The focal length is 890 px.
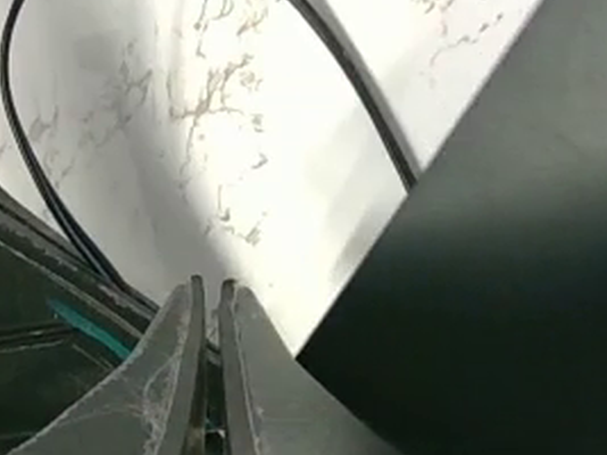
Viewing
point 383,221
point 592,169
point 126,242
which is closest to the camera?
point 592,169

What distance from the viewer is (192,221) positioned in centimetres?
19.4

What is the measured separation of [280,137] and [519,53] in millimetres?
75

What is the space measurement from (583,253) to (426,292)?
2.3 centimetres

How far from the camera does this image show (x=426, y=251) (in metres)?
0.12

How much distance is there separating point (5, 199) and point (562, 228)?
0.13 meters

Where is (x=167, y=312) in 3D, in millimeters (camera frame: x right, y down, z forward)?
(-20, 13, 132)

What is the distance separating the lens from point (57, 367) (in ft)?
0.57

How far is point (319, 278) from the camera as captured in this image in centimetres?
17.1

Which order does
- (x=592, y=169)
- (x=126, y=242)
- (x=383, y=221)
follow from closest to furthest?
1. (x=592, y=169)
2. (x=383, y=221)
3. (x=126, y=242)

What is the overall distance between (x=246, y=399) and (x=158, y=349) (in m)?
0.02

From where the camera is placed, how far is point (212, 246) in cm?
19.0

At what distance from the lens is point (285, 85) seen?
0.17m

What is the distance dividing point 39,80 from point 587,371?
0.17m

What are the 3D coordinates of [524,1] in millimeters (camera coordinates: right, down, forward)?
(32, -33, 130)

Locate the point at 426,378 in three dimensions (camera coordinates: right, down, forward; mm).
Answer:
(16, 20, 119)

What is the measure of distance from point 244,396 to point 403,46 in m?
0.07

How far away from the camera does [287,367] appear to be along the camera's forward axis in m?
0.11

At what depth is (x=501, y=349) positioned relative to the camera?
11.1cm

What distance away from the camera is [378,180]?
0.511 ft

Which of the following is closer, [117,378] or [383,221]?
[117,378]

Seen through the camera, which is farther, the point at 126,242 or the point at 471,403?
the point at 126,242
